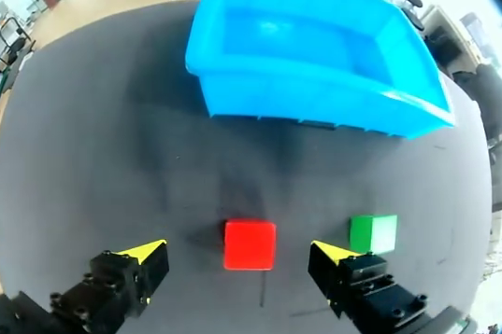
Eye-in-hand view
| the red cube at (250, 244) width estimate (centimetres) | 3.0 |
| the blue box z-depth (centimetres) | 11.3 |
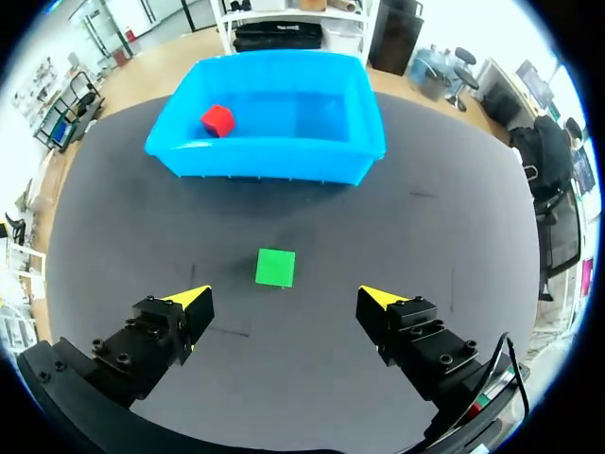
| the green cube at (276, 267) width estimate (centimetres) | 3.0 |
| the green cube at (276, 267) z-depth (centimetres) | 16.2 |
